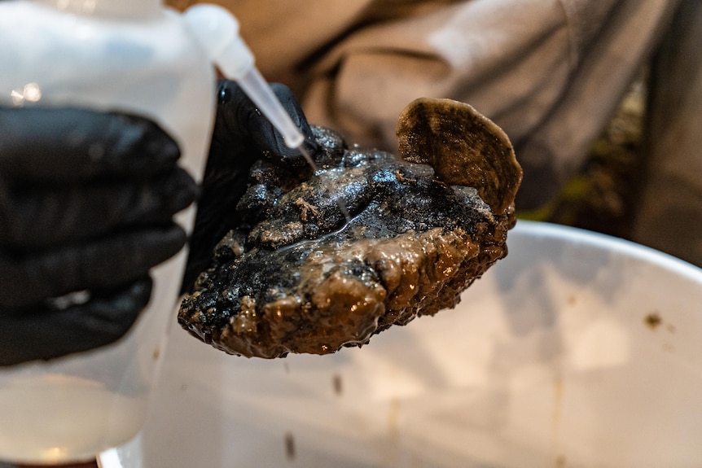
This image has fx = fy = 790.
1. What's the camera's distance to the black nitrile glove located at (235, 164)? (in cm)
32.4 cm
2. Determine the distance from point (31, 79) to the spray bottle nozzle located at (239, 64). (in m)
0.058 m
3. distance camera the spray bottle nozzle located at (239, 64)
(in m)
0.232 m
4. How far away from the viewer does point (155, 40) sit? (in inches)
8.8 in
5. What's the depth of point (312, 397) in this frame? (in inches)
16.4 in
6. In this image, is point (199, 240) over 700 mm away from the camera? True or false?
false
